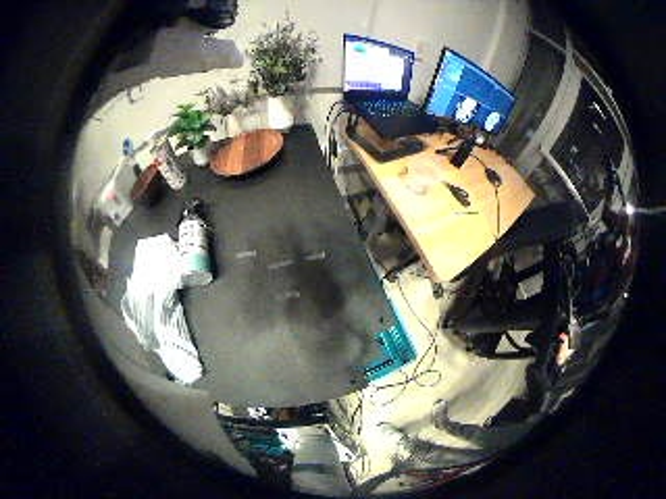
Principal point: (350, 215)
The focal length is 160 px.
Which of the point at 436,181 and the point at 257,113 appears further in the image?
the point at 257,113

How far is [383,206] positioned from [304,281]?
48.0 cm

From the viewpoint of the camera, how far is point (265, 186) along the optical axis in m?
0.405

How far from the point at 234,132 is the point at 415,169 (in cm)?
67.6

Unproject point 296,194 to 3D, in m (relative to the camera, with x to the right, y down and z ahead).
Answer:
(-0.152, -0.044, 0.402)

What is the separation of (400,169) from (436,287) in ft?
3.175

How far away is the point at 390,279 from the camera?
101.1 cm

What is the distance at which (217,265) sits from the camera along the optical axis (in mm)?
261

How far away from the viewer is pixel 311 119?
2.249 feet

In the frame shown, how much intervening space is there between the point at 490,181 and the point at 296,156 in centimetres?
89.6

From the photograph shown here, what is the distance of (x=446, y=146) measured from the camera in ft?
2.476

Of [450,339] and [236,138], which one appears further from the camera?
[450,339]

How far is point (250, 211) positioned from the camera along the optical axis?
0.353m

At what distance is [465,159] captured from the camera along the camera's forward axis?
0.586 meters

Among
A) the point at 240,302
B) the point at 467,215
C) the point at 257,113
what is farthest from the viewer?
the point at 257,113

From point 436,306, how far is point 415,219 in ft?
3.197

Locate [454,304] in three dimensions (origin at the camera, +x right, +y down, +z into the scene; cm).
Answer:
(77.4, 72.0, 94.8)

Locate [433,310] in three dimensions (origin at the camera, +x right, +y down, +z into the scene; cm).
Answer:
(58.4, 73.0, 93.6)

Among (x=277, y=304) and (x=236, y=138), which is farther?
(x=236, y=138)

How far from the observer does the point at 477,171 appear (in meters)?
0.661

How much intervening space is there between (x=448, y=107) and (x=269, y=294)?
1.092m

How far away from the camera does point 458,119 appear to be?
2.433 ft

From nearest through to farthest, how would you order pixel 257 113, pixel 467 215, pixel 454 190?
pixel 467 215
pixel 454 190
pixel 257 113
